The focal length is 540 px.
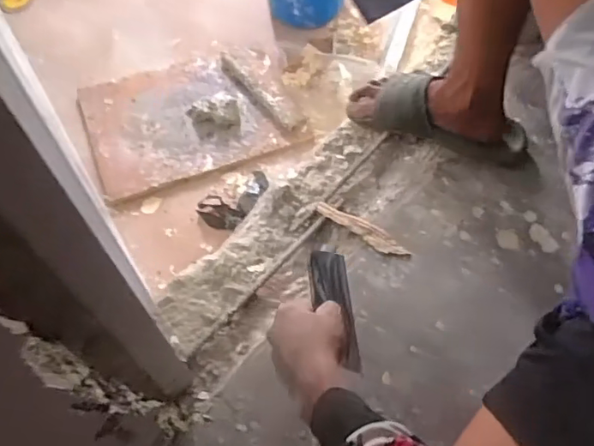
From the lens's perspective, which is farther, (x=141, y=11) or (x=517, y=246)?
(x=141, y=11)

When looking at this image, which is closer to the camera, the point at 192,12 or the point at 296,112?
the point at 296,112

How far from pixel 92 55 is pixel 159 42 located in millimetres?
187

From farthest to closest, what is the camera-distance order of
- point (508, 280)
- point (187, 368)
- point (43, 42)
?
point (43, 42) > point (508, 280) > point (187, 368)

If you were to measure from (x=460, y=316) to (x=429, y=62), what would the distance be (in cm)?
50.5

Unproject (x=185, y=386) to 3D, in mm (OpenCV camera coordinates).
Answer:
(-143, 209, 683)

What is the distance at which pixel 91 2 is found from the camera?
148.7 cm

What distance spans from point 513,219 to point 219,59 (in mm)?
847

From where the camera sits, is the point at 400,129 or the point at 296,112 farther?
the point at 296,112

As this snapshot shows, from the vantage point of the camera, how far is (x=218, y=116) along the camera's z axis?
123.2 centimetres

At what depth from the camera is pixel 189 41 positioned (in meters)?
1.417

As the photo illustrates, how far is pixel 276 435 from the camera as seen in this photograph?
0.661 m

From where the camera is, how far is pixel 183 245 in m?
1.111

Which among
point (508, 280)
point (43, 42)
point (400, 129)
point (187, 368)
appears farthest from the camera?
point (43, 42)

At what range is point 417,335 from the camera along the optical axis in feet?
2.375

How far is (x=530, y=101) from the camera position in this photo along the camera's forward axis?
0.926 metres

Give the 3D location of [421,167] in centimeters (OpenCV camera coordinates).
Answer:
(19.6, -8.8, 85.6)

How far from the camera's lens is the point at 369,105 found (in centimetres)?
89.0

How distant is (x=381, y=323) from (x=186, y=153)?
26.26 inches

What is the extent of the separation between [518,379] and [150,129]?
1.010 m

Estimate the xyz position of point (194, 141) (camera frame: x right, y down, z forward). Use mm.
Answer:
(-236, -187, 1218)

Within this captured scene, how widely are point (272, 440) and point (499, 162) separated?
52.9 centimetres

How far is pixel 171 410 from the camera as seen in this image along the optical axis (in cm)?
66.1
